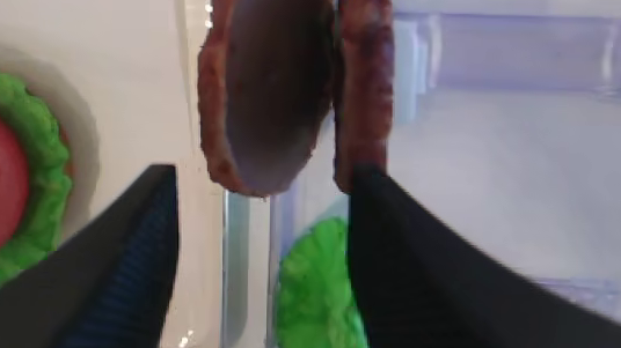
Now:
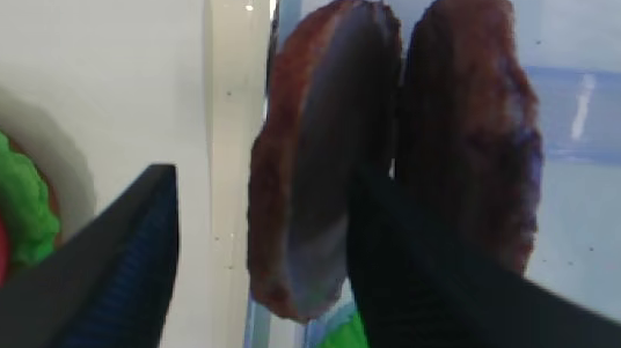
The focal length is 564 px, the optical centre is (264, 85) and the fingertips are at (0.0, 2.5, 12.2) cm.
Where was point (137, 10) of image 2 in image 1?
out of view
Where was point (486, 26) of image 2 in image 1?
out of view
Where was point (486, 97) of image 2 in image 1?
[354, 5]
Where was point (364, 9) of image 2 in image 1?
out of view
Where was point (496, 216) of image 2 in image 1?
[363, 87]
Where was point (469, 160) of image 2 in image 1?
[345, 50]
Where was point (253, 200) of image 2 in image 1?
[200, 95]
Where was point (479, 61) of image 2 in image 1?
out of view
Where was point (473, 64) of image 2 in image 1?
out of view
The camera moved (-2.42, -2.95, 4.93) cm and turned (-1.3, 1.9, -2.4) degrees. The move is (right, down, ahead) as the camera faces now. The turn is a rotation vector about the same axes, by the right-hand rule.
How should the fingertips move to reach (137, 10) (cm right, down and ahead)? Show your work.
Same point in image 1: out of view, so can't triangulate
Depth ≈ 20.7 cm
Right of the camera = (x - centre x) × depth / focal length = (137 - 264) × 20.7 / 564 = -4.7 cm
Down from the camera = (y - centre y) × depth / focal length = (10 - 85) × 20.7 / 564 = -2.8 cm
From the fingertips = (right, down, depth) - fingertips = (-4.7, -2.8, 20.7) - (0.0, 2.5, 12.2) = (-4.7, -5.3, 8.5) cm
Between the fingers? no
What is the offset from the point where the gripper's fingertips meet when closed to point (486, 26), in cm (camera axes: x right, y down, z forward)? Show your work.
Same point in image 1: out of view, so can't triangulate
Depth ≈ 13.3 cm
Right of the camera = (x - centre x) × depth / focal length = (486 - 264) × 13.3 / 564 = 5.2 cm
Down from the camera = (y - centre y) × depth / focal length = (26 - 85) × 13.3 / 564 = -1.4 cm
From the fingertips = (right, down, depth) - fingertips = (5.2, -1.4, 13.3) - (0.0, 2.5, 12.2) = (5.2, -3.9, 1.1) cm
Between the fingers? no
